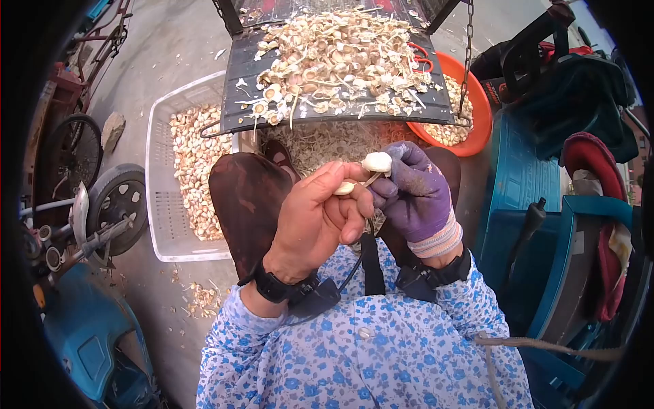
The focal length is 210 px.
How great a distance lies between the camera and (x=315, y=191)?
0.628 feet

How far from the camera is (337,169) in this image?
0.20 m

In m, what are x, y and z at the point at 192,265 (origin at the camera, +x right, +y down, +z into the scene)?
(-0.678, 0.265, 0.766)

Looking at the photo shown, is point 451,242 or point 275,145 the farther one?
point 275,145

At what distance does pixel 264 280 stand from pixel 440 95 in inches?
20.66

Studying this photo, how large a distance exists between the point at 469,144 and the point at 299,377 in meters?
0.98

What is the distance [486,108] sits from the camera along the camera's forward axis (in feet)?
2.40

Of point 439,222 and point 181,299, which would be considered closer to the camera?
point 439,222

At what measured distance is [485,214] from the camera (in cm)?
60.7

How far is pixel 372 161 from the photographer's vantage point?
0.19 meters

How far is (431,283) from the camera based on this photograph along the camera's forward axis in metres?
0.24

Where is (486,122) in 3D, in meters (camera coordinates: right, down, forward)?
(0.677, -0.395, 0.729)

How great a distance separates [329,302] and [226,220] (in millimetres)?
227

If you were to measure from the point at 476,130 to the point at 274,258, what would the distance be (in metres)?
1.00

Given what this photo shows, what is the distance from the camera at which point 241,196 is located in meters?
0.32

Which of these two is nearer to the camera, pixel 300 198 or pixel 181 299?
pixel 300 198

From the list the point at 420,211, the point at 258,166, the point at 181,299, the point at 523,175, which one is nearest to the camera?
the point at 420,211

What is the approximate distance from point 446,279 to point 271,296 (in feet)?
0.69

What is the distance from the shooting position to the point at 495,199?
58.7 centimetres

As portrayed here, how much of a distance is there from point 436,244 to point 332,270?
0.631 ft

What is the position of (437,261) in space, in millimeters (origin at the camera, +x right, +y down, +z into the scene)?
(121, 65, 233)

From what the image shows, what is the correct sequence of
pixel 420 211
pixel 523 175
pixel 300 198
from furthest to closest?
pixel 523 175, pixel 420 211, pixel 300 198

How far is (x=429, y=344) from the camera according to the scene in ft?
0.64
